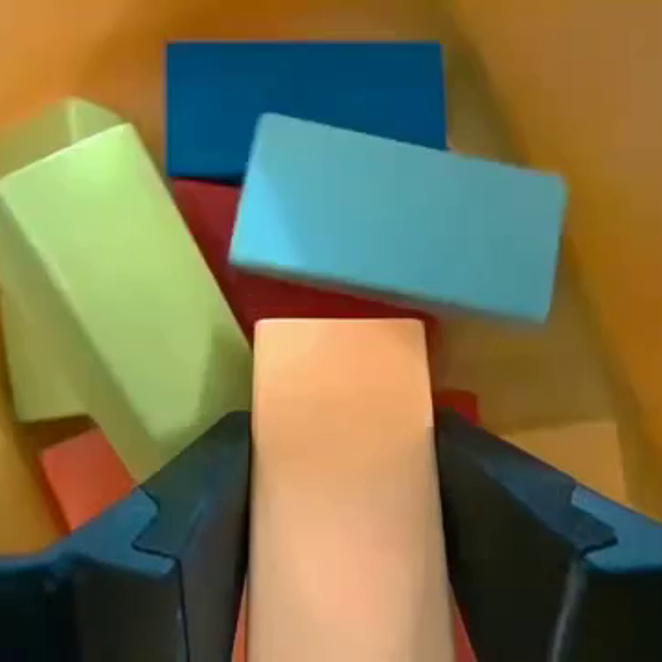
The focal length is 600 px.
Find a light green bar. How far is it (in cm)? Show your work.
Pixel: (103, 276)
Opposite edges: (48, 341), (202, 259)
Apparent span = √((202 − 48)² + (341 − 259)²) = 174 px
Real span ≈ 3.1 cm
Distance from the camera = focal length × real span ÷ apparent span = 600 × 3.1 ÷ 174 = 10.7 cm
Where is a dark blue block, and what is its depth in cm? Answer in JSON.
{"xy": [306, 102], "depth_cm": 11.9}
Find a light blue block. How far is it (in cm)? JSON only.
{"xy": [398, 210], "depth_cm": 10.1}
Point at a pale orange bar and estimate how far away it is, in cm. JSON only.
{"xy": [341, 442], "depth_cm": 9.3}
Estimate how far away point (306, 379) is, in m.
0.097
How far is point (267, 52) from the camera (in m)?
0.118
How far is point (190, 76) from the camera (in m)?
0.118
